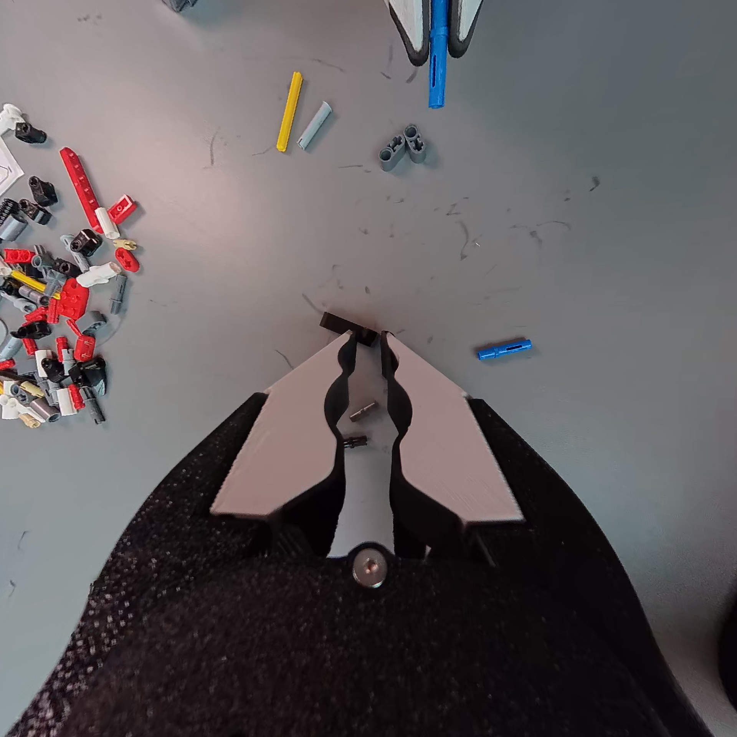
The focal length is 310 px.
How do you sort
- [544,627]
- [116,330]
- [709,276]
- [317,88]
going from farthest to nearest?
[116,330]
[317,88]
[709,276]
[544,627]

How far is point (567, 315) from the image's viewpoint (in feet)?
0.478

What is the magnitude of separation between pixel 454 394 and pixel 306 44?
0.202 m

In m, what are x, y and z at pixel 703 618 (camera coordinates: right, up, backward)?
(0.149, -0.111, -0.137)

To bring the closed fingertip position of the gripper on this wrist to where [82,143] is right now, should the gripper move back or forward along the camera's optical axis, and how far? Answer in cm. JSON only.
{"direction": "forward", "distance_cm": 3.7}

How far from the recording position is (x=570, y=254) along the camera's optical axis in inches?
5.70

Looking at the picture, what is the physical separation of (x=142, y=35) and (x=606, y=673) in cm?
31.8

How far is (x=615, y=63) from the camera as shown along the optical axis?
140 mm

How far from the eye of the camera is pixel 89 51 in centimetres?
18.7

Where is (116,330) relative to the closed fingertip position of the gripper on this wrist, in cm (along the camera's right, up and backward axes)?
(-15.3, 0.9, -3.5)

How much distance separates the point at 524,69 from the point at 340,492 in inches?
7.99

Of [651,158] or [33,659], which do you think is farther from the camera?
[33,659]

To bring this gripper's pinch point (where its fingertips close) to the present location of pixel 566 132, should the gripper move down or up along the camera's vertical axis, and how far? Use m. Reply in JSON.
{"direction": "up", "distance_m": 0.096}

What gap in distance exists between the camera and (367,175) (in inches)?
6.33

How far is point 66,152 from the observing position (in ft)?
0.599

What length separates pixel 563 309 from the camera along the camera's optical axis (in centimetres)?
14.6

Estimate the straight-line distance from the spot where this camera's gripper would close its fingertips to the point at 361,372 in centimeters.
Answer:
2.0

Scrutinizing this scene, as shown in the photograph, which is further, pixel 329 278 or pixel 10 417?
pixel 10 417

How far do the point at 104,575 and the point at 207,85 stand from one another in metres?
0.234

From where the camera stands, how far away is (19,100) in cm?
19.6

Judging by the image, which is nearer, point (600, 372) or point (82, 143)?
point (600, 372)

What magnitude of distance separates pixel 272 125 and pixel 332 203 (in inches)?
2.20

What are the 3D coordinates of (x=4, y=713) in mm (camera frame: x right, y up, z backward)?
(-242, -230, -206)

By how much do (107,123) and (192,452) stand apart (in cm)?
23.1

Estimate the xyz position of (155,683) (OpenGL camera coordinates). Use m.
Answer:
(-0.028, -0.041, -0.040)

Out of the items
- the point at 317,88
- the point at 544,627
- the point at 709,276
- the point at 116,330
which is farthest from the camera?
the point at 116,330

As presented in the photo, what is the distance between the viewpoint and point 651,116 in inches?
5.43
